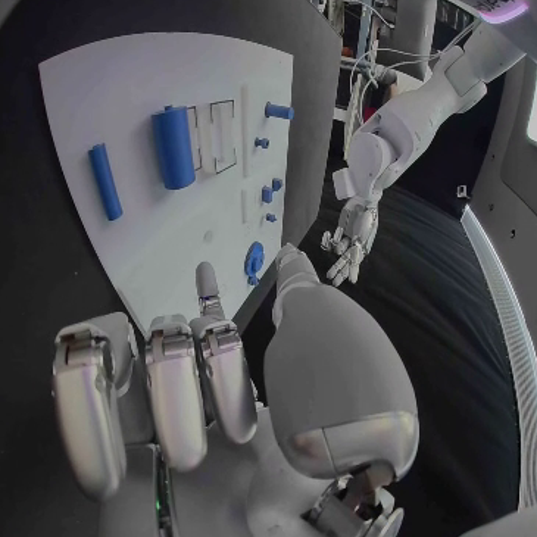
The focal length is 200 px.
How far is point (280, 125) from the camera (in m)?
0.321
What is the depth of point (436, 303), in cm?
104.0
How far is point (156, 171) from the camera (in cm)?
16.3
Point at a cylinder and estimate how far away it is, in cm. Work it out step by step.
Position in the image: (171, 146)
Opposite edges: (168, 106), (178, 189)
Size in pixels = sqrt((178 - 168)^2 + (189 - 106)^2) = 84 px
True size ≈ 6.2 cm
Distance = focal length * true size / size in pixels = 200 * 6.2 / 84 = 14.8 cm
